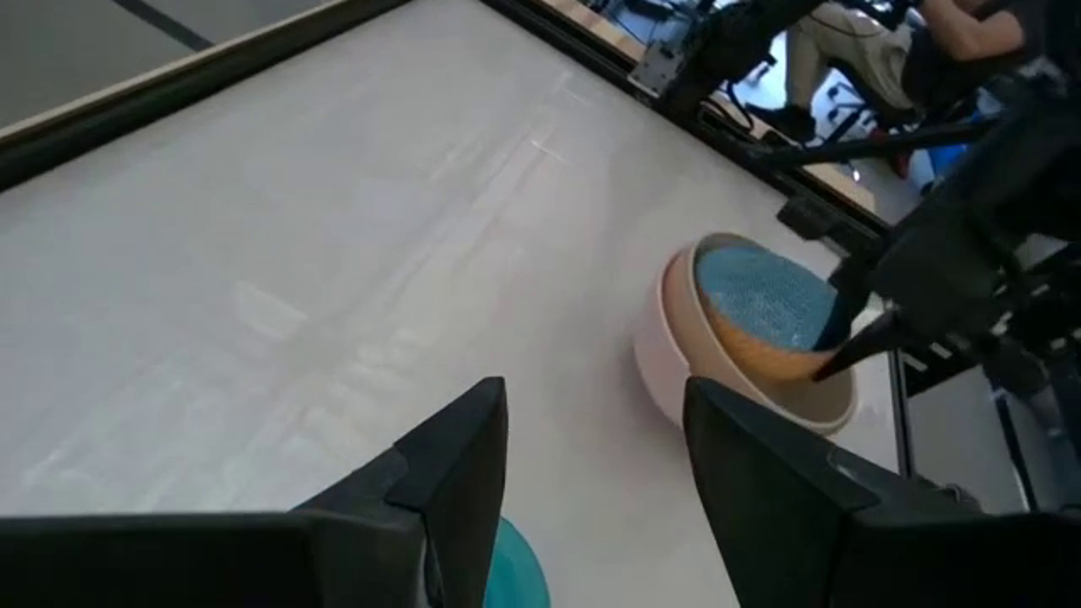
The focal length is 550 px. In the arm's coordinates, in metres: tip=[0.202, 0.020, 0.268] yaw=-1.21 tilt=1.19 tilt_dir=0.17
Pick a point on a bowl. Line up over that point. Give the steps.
Bowl: pixel (681, 352)
Spot straight below the gripper: below the picture
Offset right in the picture ≈ 0.162 m
Offset up in the picture ≈ 0.190 m
Picture right, in the arm's axes = (cos(yaw), sin(yaw)) = (cos(-1.21), sin(-1.21)) = (0.353, -0.936)
Picture up, in the arm's axes = (-sin(yaw), cos(yaw)) = (0.936, 0.353)
Move = offset right * picture right + offset up * picture up = 0.162 * (0.353, -0.936) + 0.190 * (0.936, 0.353) = (0.235, -0.085) m
New position = tip + move = (0.202, 0.020) + (0.235, -0.085) = (0.437, -0.065) m
Length of the move = sqrt(0.235^2 + (-0.085)^2) = 0.250 m
Lined up before moving (within 0.02 m)? 0.250 >= 0.02, so no
